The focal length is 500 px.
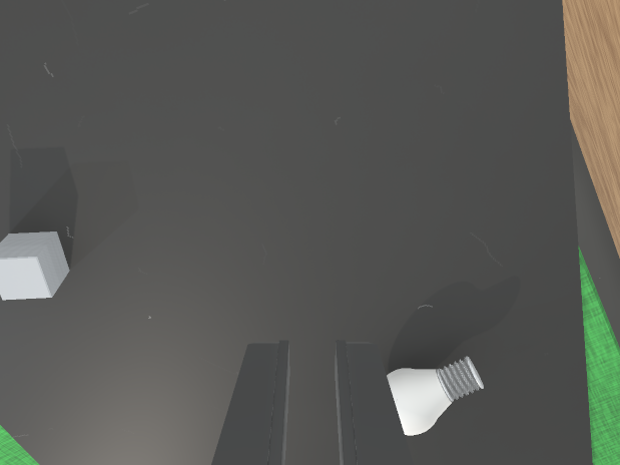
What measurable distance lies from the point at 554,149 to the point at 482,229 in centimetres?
4.4

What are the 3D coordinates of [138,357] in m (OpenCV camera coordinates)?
(-0.086, 0.062, 0.249)

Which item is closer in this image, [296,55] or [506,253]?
[296,55]

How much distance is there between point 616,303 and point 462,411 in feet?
4.438

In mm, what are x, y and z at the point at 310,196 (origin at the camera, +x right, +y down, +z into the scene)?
(0, -15, 208)

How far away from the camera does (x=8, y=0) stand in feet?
0.543

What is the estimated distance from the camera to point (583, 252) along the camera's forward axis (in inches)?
51.02

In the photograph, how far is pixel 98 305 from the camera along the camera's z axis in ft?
0.758

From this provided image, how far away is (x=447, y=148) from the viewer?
200 mm

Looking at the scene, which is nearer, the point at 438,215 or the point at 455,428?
the point at 438,215

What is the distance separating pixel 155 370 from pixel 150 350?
1.4cm

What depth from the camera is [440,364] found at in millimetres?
260

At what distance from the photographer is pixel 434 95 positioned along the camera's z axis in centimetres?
18.8

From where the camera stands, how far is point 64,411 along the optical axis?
0.266 meters

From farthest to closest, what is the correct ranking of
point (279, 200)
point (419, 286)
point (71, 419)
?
1. point (71, 419)
2. point (419, 286)
3. point (279, 200)

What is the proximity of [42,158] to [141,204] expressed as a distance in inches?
1.61

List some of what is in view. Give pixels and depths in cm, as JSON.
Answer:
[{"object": "cube", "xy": [28, 266], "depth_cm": 19.5}, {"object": "bulb", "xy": [430, 392], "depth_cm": 23.7}]

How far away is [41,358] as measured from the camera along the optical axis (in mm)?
246
